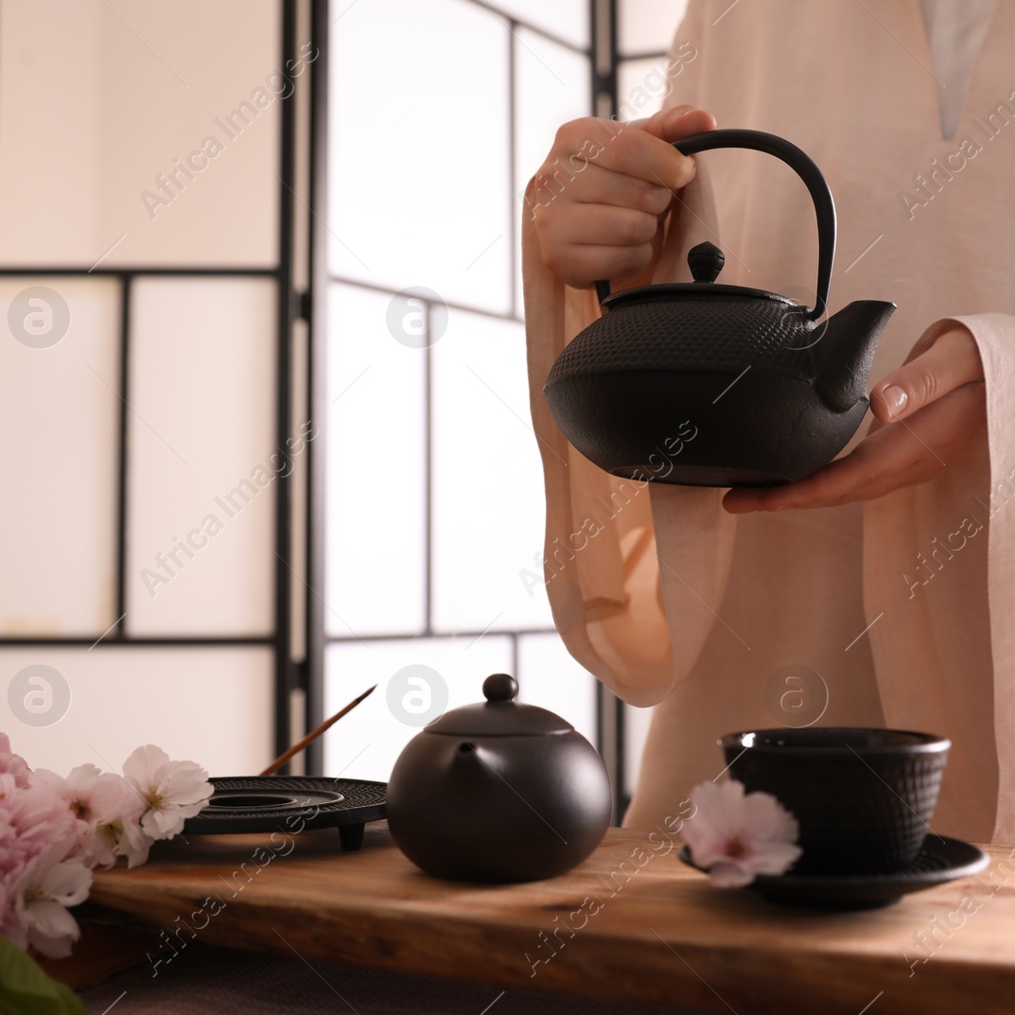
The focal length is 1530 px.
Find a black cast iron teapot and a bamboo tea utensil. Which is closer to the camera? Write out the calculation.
Black cast iron teapot: at (720, 366), depth ≈ 64.0 cm
Bamboo tea utensil: at (314, 734), depth ≈ 72.8 cm
Depths: 64.0 < 72.8
Answer: black cast iron teapot
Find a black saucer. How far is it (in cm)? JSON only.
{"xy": [868, 886], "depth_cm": 53.2}
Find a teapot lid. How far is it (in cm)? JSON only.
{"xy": [498, 714], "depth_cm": 61.6}
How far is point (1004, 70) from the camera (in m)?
0.887
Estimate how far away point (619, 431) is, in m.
0.672
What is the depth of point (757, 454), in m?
0.668
